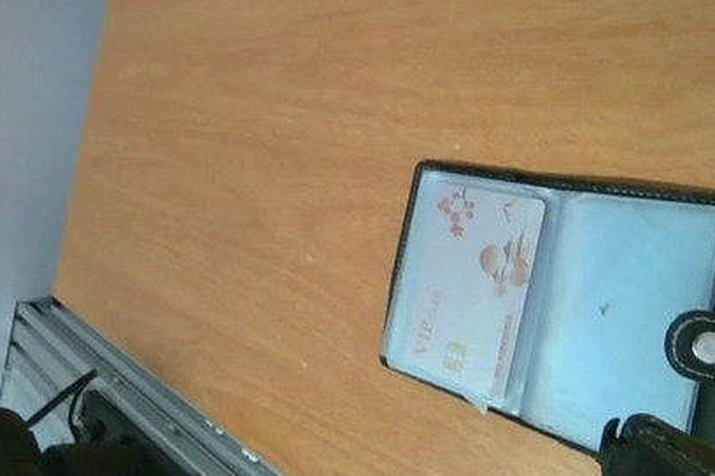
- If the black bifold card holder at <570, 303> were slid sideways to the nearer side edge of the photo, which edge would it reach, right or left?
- right
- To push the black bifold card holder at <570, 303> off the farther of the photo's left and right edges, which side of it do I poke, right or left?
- right
